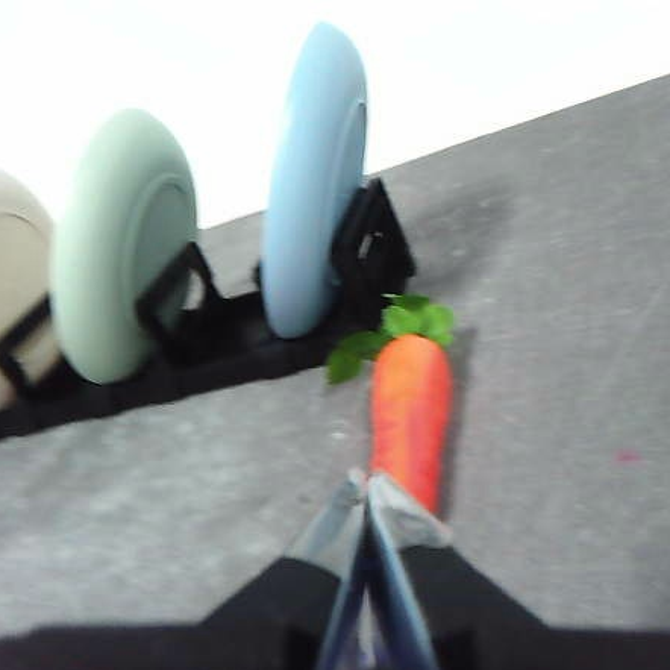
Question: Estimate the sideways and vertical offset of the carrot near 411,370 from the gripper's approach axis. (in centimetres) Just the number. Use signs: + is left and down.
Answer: [-2.3, 5.8]

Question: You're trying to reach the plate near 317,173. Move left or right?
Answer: left

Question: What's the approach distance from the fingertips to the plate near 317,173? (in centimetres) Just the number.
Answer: 26.7

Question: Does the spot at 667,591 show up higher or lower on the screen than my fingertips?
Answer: lower

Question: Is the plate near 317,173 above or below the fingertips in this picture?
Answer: above

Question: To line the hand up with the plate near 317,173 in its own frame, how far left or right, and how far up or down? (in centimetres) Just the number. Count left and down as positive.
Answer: [2.7, -3.4]

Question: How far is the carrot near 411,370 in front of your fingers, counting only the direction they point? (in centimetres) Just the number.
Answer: 20.9

